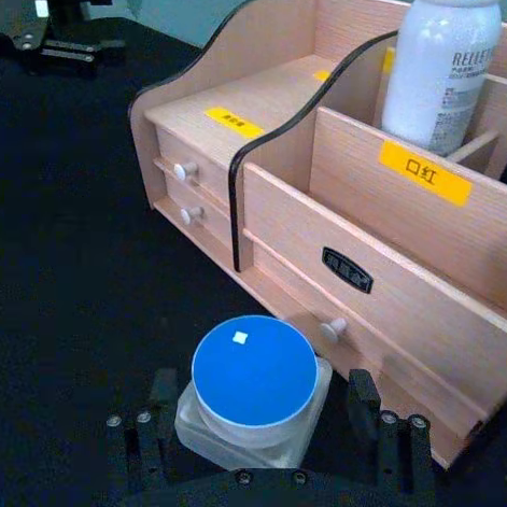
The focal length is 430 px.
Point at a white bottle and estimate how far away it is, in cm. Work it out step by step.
Position in the image: (450, 32)
Endpoints: (397, 46), (485, 77)
Apparent size = sqrt((485 - 397)**2 + (77 - 46)**2) = 93 px
Physical size ~ 4.3 cm
Distance = focal length * physical size / apparent size = 430 * 4.3 / 93 = 19.9 cm
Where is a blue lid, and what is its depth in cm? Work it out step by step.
Position in the image: (253, 364)
Endpoints: (193, 371), (317, 371)
Apparent size = 317 - 193 = 124 px
Physical size ~ 5.2 cm
Distance = focal length * physical size / apparent size = 430 * 5.2 / 124 = 18.0 cm
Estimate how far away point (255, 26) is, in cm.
32.2
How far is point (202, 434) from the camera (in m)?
0.183
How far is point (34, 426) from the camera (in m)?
0.223
